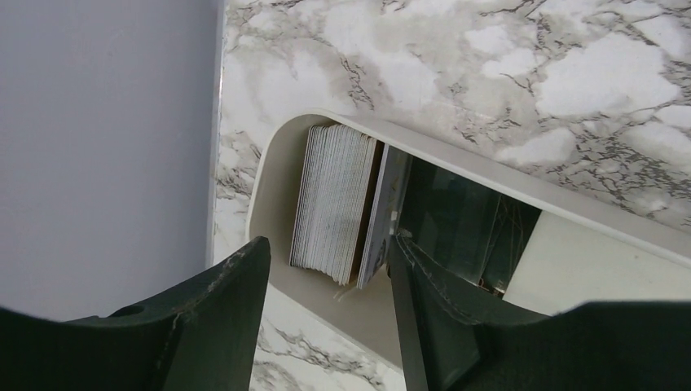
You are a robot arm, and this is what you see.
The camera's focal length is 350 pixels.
A straight line from the surface at 619,219 to the surface at 592,20 would be four inches long.
From the lens, the credit cards at 334,199 are about eight inches away.
The surface at 549,190 is at a depth of six inches.
The picture puts the surface at 451,25 at a depth of eight inches.
